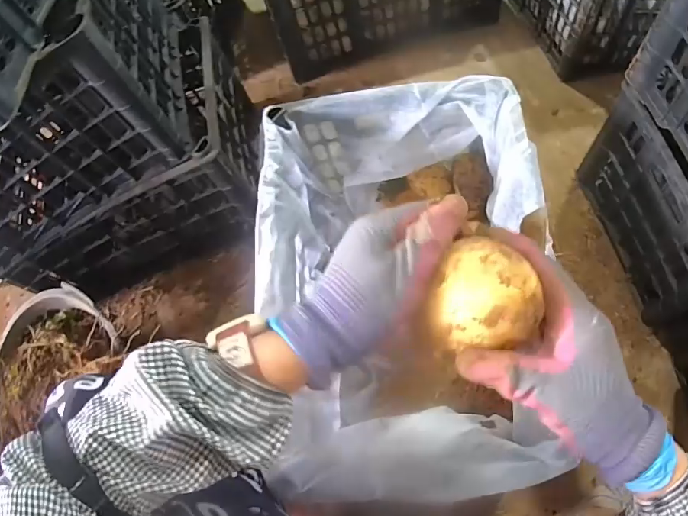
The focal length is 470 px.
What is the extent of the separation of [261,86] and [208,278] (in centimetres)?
47.8

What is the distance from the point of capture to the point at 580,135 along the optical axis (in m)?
0.877

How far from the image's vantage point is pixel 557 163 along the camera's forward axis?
84.1cm

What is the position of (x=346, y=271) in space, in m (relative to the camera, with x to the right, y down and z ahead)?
(0.001, 0.008, 0.273)

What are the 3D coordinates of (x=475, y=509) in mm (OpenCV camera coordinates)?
(209, 414, 675)

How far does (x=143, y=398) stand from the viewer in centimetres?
25.0

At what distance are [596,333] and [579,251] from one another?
0.599 metres

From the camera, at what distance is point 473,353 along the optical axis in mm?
253

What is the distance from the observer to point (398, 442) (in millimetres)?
573

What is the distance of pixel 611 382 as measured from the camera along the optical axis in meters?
0.233

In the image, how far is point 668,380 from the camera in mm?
659

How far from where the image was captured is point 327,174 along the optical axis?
801 millimetres

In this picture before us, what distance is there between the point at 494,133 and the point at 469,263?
407 millimetres

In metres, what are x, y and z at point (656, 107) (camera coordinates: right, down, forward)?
(0.411, -0.225, 0.517)

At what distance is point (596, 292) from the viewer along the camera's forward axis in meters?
0.746
